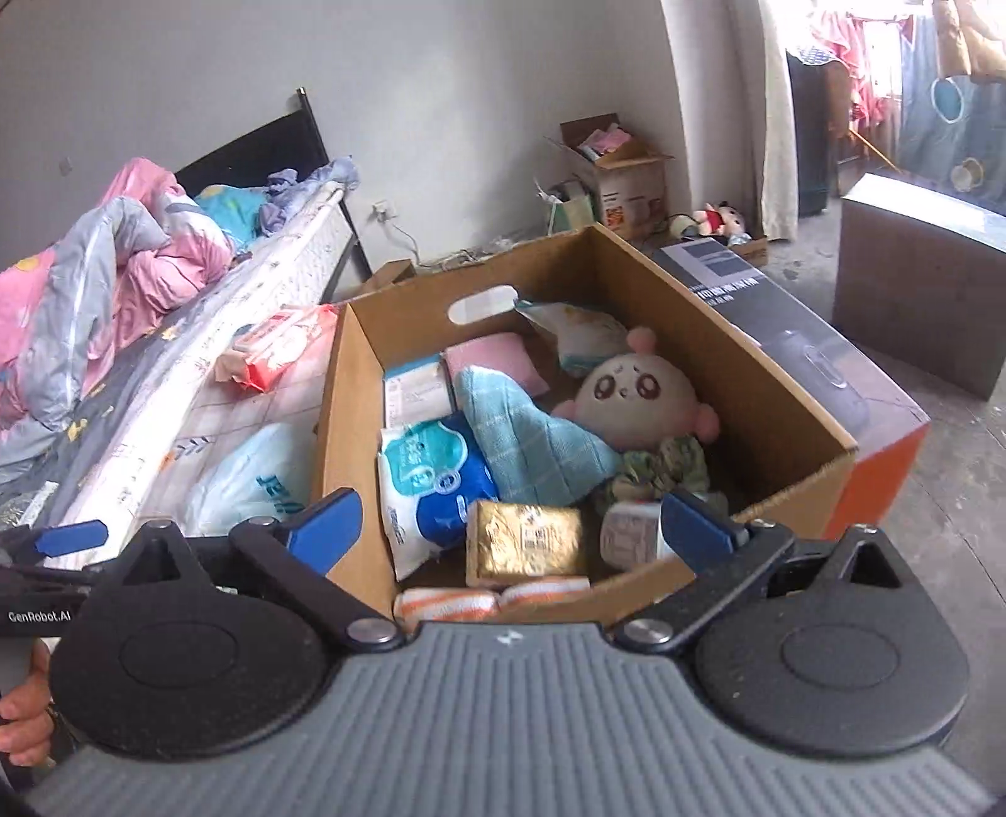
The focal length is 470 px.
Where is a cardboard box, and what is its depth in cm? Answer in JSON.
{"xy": [780, 457], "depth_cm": 25.8}
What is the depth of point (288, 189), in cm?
157.3
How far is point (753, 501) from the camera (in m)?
0.294
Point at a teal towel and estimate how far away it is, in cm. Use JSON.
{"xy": [542, 460], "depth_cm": 34.4}
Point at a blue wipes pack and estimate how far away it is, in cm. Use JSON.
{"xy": [431, 466], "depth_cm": 36.1}
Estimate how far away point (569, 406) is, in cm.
38.5
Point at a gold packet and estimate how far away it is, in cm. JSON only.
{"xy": [515, 543], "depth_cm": 28.5}
